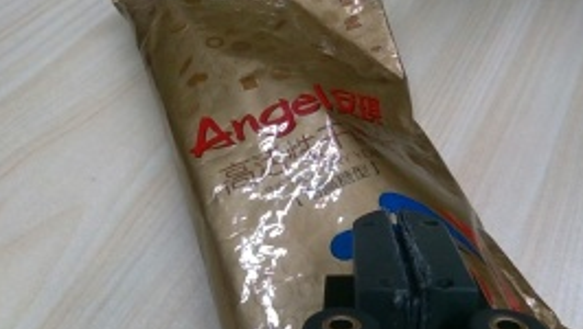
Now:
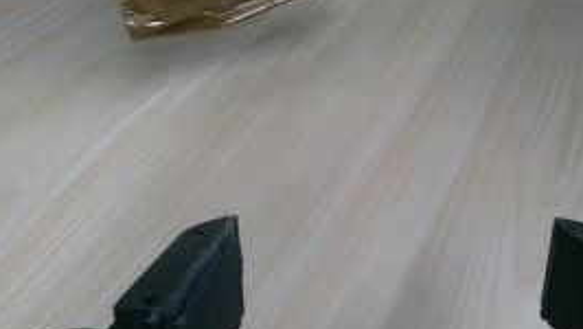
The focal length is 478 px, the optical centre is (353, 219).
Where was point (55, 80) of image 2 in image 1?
[109, 80]
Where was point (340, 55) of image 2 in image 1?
[408, 46]
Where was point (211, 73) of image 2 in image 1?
hidden
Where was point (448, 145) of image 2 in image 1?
[530, 150]
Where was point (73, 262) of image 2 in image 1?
[143, 287]
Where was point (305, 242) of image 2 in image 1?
hidden
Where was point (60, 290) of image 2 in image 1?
[132, 319]
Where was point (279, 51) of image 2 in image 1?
hidden
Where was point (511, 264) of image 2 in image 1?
out of view
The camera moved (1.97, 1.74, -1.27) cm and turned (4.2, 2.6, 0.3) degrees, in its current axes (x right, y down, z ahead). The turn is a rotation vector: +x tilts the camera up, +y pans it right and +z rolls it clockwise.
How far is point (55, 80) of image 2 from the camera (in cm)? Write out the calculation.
In image 1: (109, 80)
Lens distortion: small
Corrected for the turn = (109, 80) rotated by (-4.2, -2.6, -0.3) degrees = (85, 116)
Disparity in y = 116 - 80 = 36 px
Pixels from centre = 116 - 219 = -103 px
Depth = (focal length * move down - pixels from centre * move ahead) / disparity = (478 * 1.74 - (-103) * (-1.27)) / 36 = (831.72 - 130.81) / 36 = 700.91 / 36 = 19.5 cm
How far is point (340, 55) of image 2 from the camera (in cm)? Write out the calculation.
In image 1: (408, 46)
Lens distortion: small
Corrected for the turn = (408, 46) rotated by (-4.2, -2.6, -0.3) degrees = (384, 85)
Disparity in x = 384 - 340 = 44 px
Pixels from centre = 384 - 353 = 31 px
Depth = (focal length * move right - pixels from centre * move ahead) / disparity = (478 * 1.97 - 31 * (-1.27)) / 44 = (941.66 - (-39.37)) / 44 = 981.03 / 44 = 22.3 cm
